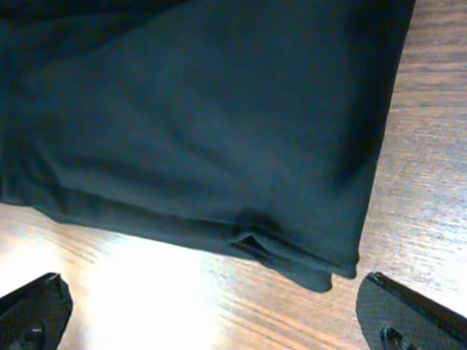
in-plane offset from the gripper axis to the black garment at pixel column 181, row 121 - Left 19 millimeters / up 22 millimeters.
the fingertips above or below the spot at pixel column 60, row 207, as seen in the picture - Below.
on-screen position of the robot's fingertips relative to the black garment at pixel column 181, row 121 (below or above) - Below.
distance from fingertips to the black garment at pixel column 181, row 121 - 115 millimeters.
